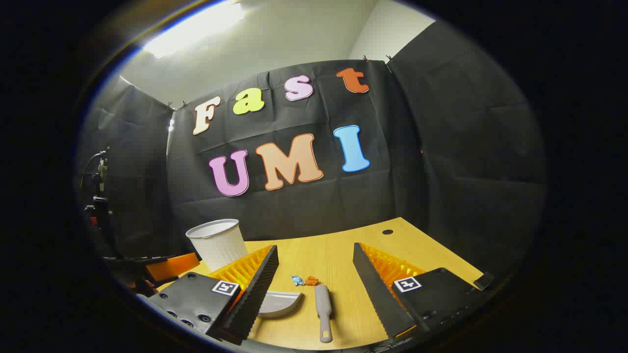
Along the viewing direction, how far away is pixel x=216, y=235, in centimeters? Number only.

37.4

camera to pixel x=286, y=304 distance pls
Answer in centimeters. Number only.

30.4

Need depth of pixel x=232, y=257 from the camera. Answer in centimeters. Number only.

41.3

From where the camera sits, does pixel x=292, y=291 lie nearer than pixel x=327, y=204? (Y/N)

Y

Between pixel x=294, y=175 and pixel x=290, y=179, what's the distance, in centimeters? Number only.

2.8

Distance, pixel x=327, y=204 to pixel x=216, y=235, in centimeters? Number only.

56.6

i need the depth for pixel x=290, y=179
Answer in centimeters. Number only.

81.3

